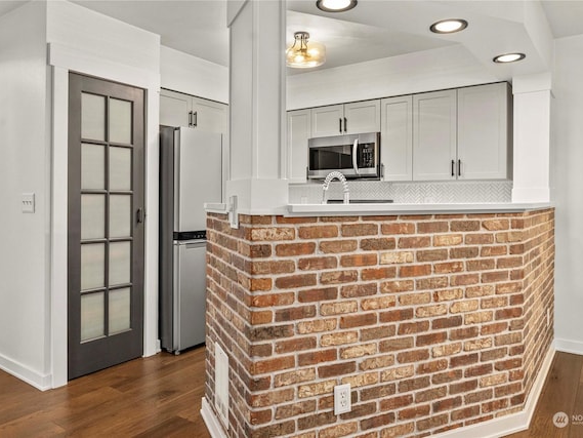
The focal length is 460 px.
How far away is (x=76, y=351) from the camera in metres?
3.04

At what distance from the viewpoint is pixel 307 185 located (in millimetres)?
4943

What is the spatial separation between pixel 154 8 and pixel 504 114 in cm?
271

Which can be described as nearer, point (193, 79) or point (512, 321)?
point (512, 321)

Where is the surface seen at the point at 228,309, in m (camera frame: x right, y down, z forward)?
(-0.27, 0.39, 2.02)

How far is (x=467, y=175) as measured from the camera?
378 cm

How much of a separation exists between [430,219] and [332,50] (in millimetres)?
2476

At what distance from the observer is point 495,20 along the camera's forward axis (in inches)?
90.6

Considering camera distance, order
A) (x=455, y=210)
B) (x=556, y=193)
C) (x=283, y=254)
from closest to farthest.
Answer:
(x=283, y=254)
(x=455, y=210)
(x=556, y=193)

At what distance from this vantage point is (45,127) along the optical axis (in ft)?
9.52

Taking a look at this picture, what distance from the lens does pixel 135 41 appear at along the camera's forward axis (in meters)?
3.39

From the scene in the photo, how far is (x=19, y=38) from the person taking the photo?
10.2 feet

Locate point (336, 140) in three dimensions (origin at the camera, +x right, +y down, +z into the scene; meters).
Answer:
(0.43, -0.76, 4.41)

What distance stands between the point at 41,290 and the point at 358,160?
276 centimetres

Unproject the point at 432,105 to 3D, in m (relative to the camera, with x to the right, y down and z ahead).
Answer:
(1.22, -0.98, 3.96)

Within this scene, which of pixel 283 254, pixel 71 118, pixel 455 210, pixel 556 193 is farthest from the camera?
pixel 556 193

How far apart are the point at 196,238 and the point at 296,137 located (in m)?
1.73

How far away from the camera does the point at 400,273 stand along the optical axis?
6.54 ft

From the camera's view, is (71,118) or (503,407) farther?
(71,118)

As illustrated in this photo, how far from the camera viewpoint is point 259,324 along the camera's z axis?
5.65ft

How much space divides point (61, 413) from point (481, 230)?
2.41 meters

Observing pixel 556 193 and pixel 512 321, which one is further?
pixel 556 193

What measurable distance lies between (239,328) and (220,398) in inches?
20.9
